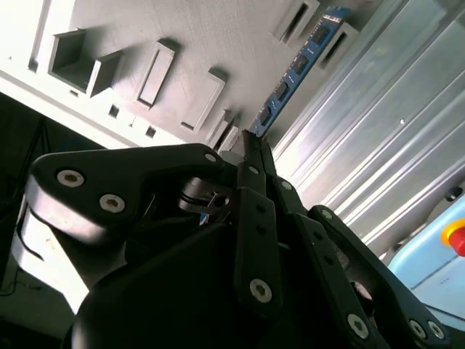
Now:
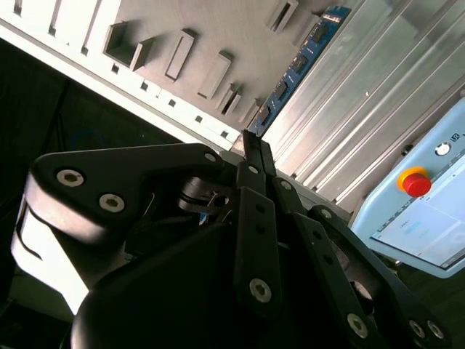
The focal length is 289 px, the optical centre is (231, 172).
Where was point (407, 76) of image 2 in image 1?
[458, 101]
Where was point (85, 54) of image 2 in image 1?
[34, 70]
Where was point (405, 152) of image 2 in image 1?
[452, 197]
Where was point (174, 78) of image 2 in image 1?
[150, 103]
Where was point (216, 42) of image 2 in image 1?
[205, 57]
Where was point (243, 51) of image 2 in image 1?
[242, 68]
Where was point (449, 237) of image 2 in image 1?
out of view
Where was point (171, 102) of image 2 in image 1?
[150, 131]
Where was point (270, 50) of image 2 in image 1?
[278, 67]
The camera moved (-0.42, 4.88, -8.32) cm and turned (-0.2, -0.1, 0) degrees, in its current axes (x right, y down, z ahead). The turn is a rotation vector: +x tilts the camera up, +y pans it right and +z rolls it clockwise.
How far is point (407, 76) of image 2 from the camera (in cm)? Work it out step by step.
Same point in image 1: (458, 101)
Lens distortion: small
With the camera's turn undone = (458, 101) rotated by (0.2, 0.1, 0) degrees = (459, 100)
Parallax in x = 459 - 407 = 52 px
Pixels from centre = 459 - 231 = 228 px
Depth = (focal length × move right - pixels from centre × move ahead) / parallax = (289 × (-0.42) - 228 × (-8.32)) / 52 = (-121.38 - (-1896.96)) / 52 = 1775.58 / 52 = 34.1 cm
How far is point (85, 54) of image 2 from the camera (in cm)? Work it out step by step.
Same point in image 1: (34, 70)
Lens distortion: small
With the camera's turn undone = (34, 70) rotated by (0.2, 0.1, 0) degrees = (34, 69)
Parallax in x = 34 - 85 = -51 px
Pixels from centre = 34 - 231 = -197 px
Depth = (focal length × move right - pixels from centre × move ahead) / parallax = (289 × (-0.42) - (-197) × (-8.32)) / (-51) = (-121.38 - 1639.04) / (-51) = -1760.42 / (-51) = 34.5 cm
